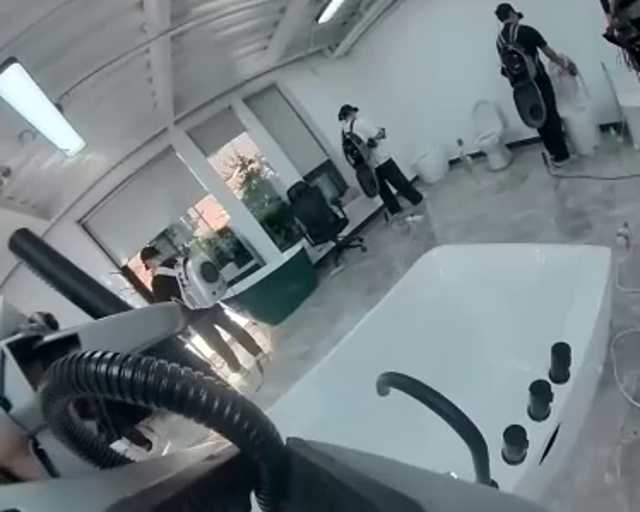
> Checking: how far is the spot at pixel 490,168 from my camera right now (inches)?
129.4 in
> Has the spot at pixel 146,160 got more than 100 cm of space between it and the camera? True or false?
true
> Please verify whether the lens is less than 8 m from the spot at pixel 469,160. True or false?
true
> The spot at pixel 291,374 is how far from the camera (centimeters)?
199.7 cm
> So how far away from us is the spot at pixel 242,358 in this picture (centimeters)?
268.1 cm
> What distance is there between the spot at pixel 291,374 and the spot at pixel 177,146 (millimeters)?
3082 mm
